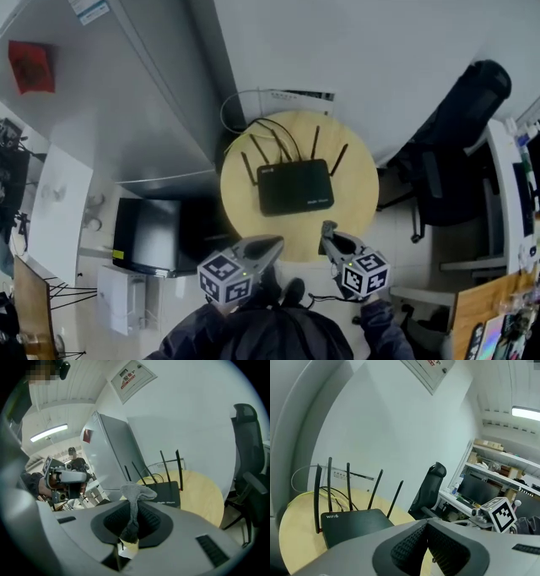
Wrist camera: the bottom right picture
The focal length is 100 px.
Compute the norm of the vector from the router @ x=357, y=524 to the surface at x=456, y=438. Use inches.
67.5in.
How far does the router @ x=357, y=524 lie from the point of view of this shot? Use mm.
301mm.
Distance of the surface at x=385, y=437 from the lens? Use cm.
65.0cm.
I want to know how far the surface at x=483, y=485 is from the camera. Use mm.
1209mm.
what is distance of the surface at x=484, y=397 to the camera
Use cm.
136.9cm.
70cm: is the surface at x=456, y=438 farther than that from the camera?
Yes.
